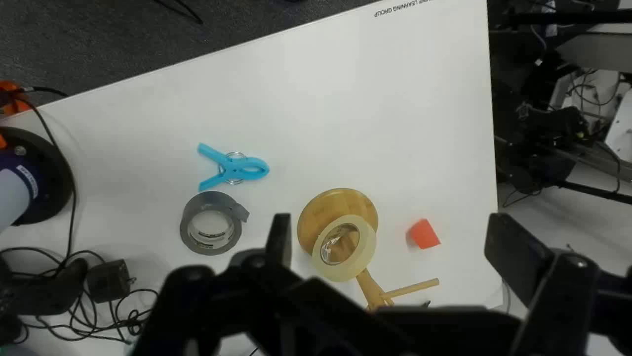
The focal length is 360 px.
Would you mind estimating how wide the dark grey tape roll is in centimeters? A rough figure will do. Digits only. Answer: 10
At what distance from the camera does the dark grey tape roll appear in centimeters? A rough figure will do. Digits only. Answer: 65
